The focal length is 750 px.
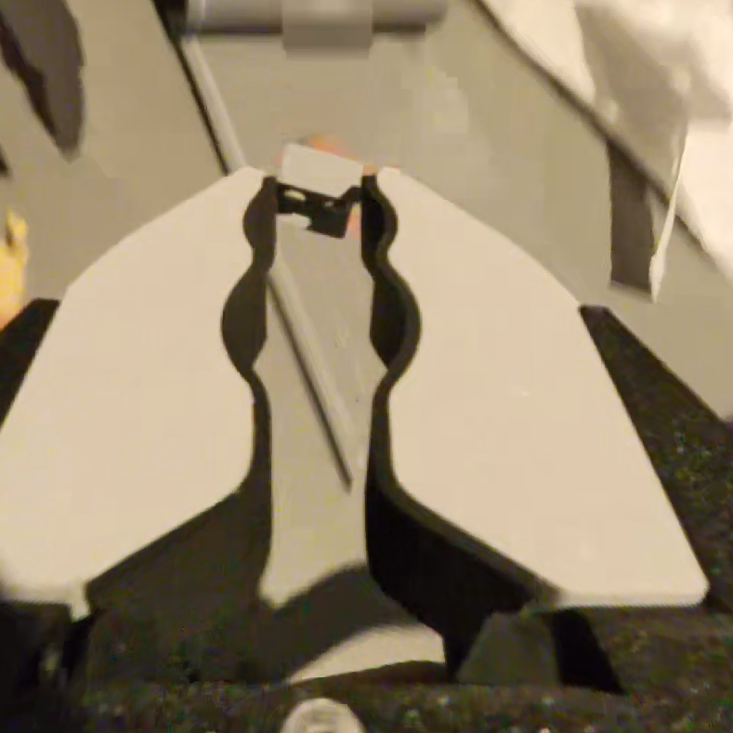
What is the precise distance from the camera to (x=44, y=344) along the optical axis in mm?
86

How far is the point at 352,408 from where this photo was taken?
0.245 meters

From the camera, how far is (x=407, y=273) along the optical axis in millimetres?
100

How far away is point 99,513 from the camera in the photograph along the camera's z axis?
71 millimetres

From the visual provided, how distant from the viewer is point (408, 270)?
0.100 metres

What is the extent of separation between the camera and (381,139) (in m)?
0.301

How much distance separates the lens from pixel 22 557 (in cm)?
6.7

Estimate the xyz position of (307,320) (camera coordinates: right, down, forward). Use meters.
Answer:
(-0.021, -0.018, 0.249)

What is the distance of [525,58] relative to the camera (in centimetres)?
37.2

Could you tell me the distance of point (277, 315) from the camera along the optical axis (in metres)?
0.251
